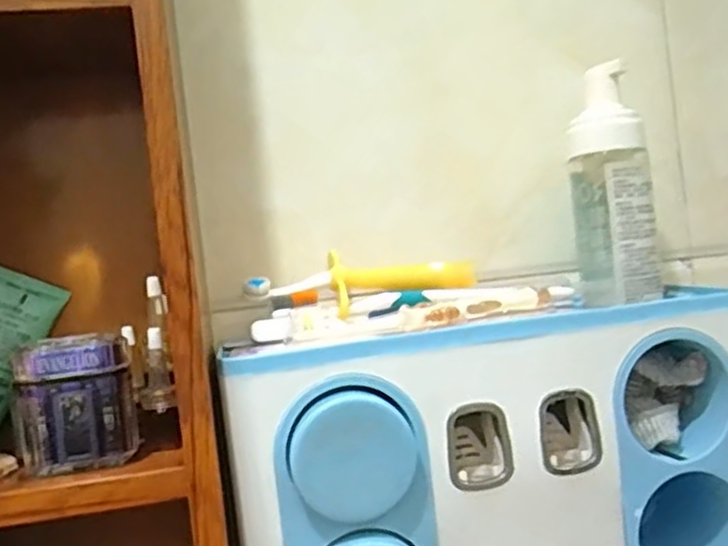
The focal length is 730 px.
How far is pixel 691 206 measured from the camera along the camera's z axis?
1.727 feet

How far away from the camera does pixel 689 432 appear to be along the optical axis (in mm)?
438

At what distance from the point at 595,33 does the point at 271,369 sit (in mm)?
337

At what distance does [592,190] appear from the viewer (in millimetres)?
469

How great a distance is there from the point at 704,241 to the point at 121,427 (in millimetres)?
415

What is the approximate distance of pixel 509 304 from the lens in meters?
0.43

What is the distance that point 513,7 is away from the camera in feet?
1.66

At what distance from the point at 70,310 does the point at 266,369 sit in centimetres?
14.6

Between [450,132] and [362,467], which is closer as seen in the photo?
[362,467]

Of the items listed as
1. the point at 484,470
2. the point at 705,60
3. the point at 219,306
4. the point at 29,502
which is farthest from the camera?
the point at 705,60

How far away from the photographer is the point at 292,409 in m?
0.37

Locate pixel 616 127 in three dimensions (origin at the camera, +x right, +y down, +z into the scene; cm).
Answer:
(15.4, -8.9, 44.2)

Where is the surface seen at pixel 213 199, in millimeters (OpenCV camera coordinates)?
(-96, -47, 462)

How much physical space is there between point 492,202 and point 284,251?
0.15m

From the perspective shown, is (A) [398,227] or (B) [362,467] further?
(A) [398,227]

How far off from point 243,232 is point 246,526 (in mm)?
183

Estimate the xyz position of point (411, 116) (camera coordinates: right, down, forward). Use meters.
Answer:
(0.032, -0.107, 0.495)

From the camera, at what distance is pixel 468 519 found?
388mm

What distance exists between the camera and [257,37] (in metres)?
0.47

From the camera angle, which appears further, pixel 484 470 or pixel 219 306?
pixel 219 306

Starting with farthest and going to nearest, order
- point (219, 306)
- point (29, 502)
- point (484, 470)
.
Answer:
point (219, 306) > point (484, 470) > point (29, 502)

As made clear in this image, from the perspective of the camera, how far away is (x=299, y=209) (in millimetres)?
474

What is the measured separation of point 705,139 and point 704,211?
0.05m
